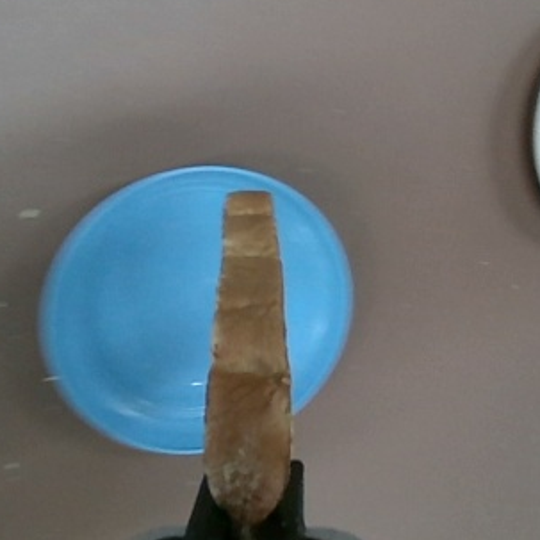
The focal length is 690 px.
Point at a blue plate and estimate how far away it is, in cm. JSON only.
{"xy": [134, 275], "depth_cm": 44.6}
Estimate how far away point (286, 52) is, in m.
0.448
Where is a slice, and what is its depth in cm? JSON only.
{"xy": [248, 382], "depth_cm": 13.0}
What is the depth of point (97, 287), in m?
0.436
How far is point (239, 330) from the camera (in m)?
0.141
